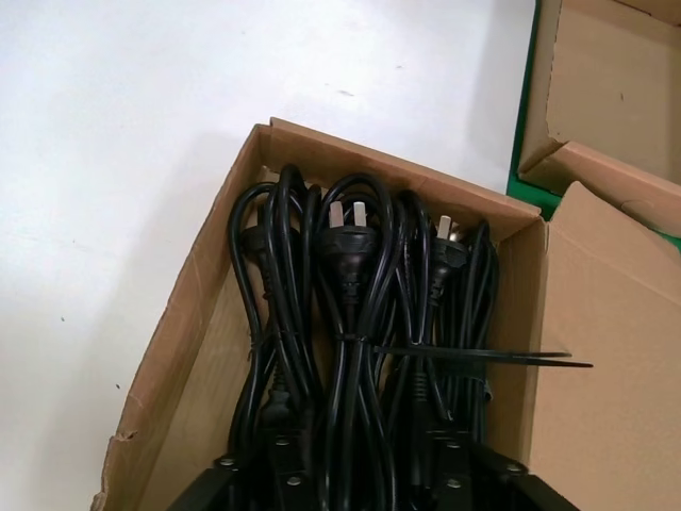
Where along the depth axis is the spot at pixel x=126, y=180, counting from the camera? Roughly is fine. Say it as you would aloud.

twenty-eight centimetres

What's the straight distance from the spot at pixel x=487, y=145 over to the spot at pixel x=443, y=36? Roughly is fine. Say it as you would aloud.

eleven centimetres

how far behind the spot at pixel x=211, y=263, depth-wise, is the spot at pixel x=443, y=36? Roughly is fine. Say it as you would aloud.

twelve centimetres

What's the range from the camera to the spot at pixel x=487, y=145? Roughly is fine. Say it as you would aloud.

thirty-three centimetres

Figure out whether the spot at pixel x=169, y=31 or the spot at pixel x=238, y=197 is nearer the camera.

the spot at pixel x=238, y=197

please estimate depth for the spot at pixel x=21, y=231
Roughly is fine. Say it as you would aloud.

twenty-five centimetres

Give the 3D distance separating the spot at pixel x=169, y=31 and the spot at pixel x=238, y=197. Roughly is fine. Say it as you would aloud.

sixteen centimetres

